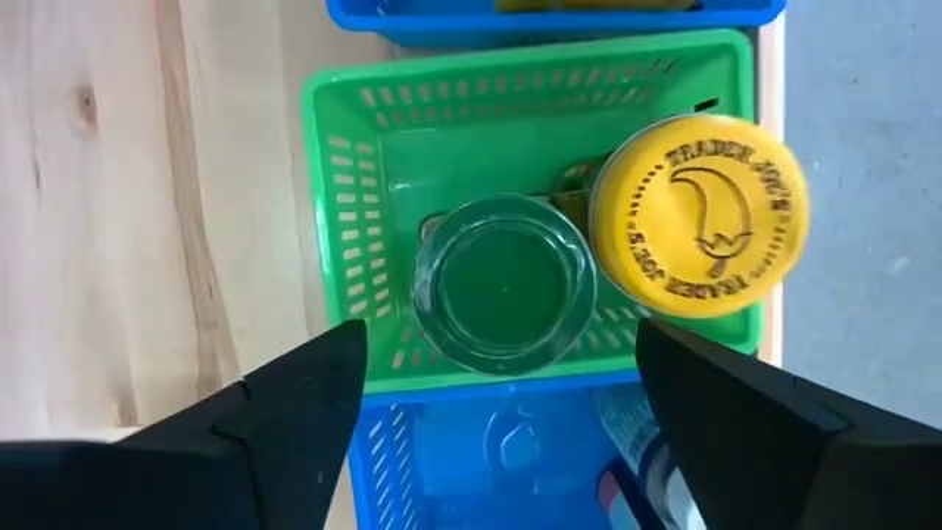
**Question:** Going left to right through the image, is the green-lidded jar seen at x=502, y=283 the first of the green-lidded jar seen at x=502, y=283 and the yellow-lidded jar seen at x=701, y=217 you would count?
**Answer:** yes

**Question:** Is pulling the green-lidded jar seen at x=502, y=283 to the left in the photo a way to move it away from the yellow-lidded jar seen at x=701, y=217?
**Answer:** yes

